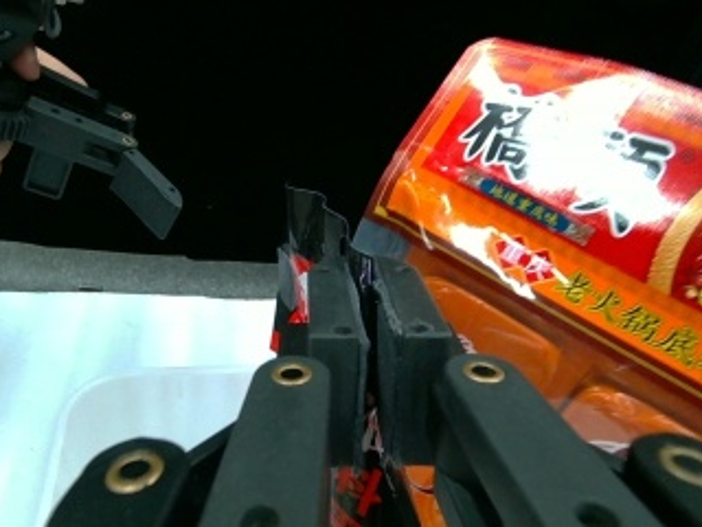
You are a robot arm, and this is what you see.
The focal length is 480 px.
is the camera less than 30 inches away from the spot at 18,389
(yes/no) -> Yes
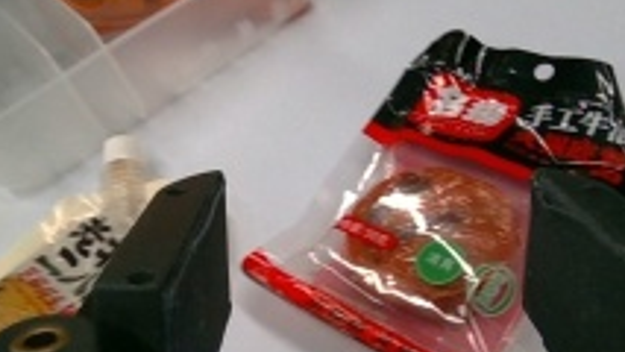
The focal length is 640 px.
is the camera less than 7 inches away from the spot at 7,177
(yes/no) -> No
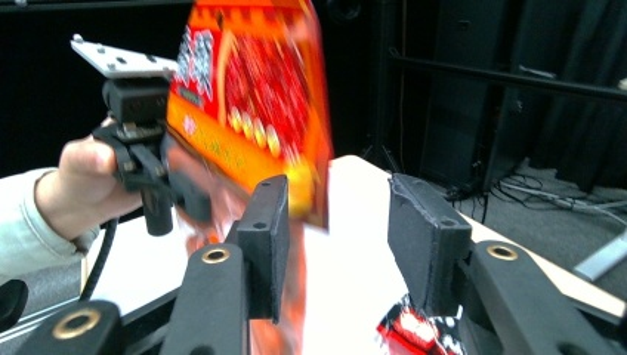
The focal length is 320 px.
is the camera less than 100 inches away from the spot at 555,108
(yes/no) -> Yes
